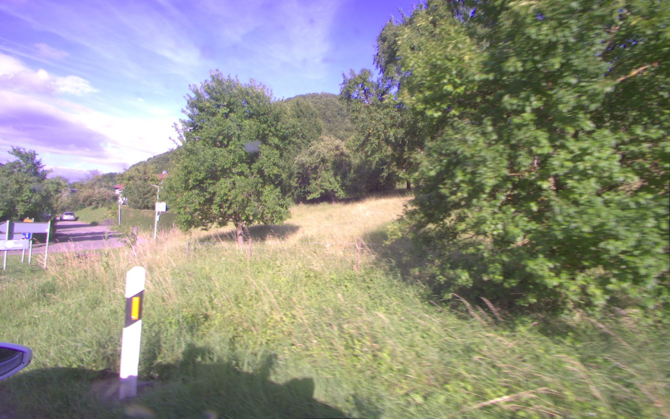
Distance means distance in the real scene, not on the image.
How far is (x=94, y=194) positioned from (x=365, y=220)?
6251 cm

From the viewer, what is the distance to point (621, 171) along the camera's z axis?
3373 mm

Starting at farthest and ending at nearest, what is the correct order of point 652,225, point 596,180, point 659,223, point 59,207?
point 59,207 → point 596,180 → point 659,223 → point 652,225

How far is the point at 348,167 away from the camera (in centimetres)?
3739

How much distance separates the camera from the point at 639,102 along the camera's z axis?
4.27 metres

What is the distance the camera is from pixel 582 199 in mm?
3585

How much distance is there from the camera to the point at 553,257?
3599 millimetres

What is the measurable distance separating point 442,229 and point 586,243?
2913 mm

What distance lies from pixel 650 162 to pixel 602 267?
1.56m

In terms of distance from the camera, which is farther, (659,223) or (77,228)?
(77,228)

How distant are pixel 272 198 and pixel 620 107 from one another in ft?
39.9

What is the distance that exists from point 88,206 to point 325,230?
226 feet

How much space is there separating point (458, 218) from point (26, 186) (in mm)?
30571

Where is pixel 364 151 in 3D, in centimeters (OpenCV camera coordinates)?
(225, -478, 2650)

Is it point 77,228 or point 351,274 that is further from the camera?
point 77,228

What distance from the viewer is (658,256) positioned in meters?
2.90

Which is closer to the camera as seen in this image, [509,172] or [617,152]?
[509,172]

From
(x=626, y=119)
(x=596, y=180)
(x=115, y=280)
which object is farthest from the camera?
(x=115, y=280)

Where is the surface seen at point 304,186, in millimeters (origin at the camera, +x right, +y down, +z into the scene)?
(-3749, -3443, 41888)

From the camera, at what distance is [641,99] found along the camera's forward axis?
3.92 metres

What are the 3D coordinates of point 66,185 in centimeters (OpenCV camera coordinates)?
(-2013, -221, 2560)

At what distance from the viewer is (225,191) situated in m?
13.6

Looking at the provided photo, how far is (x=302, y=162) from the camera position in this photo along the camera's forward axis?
3751cm
